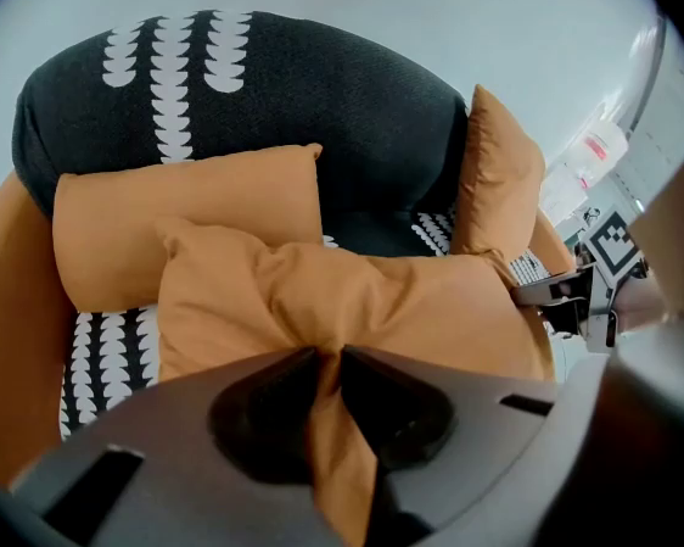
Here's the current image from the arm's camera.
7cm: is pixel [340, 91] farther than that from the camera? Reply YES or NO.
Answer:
YES
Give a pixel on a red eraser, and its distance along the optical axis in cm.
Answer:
No red eraser in view
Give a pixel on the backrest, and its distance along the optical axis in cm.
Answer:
[300, 107], 17.0cm
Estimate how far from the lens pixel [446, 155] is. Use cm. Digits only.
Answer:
32.0
